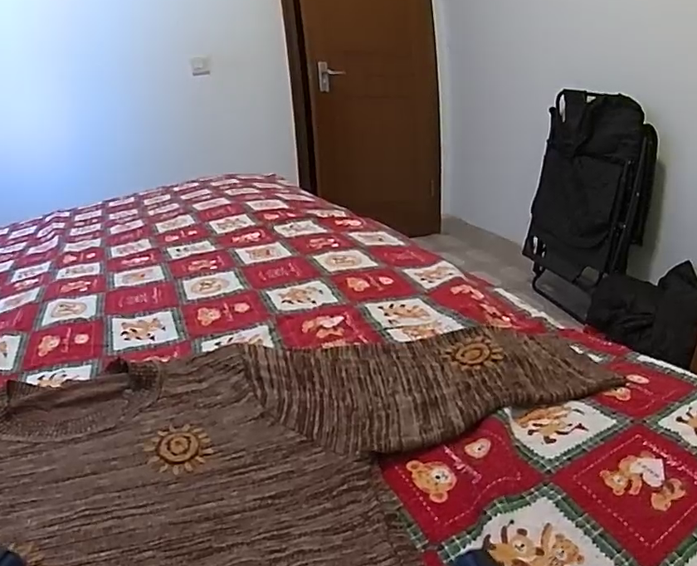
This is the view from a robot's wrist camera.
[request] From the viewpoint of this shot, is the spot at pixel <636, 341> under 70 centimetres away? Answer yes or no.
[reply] no
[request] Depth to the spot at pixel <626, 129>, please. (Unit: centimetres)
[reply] 165.2 centimetres
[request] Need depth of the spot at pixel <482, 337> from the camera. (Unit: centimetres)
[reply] 46.4 centimetres
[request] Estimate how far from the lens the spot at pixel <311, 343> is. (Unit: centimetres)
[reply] 49.7 centimetres
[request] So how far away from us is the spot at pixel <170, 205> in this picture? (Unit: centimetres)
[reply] 115.7 centimetres
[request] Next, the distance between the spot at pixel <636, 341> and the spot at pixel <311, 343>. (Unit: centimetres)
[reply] 135.2 centimetres
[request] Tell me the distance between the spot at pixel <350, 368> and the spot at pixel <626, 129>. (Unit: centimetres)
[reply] 175.0 centimetres
